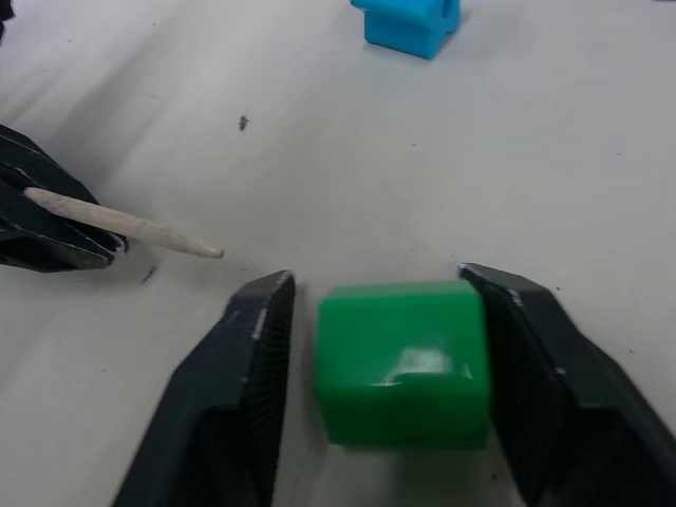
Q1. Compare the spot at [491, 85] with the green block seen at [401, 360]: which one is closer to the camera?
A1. The green block seen at [401, 360].

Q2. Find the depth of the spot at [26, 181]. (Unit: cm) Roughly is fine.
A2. Roughly 11cm.

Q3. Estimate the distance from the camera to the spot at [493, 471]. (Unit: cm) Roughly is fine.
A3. Roughly 8cm.

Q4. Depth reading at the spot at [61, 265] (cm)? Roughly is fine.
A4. Roughly 11cm.

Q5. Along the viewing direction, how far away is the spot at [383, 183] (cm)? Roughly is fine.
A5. Roughly 12cm.

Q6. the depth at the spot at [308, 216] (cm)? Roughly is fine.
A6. Roughly 12cm.

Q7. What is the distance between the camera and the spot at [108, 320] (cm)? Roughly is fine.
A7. Roughly 12cm.

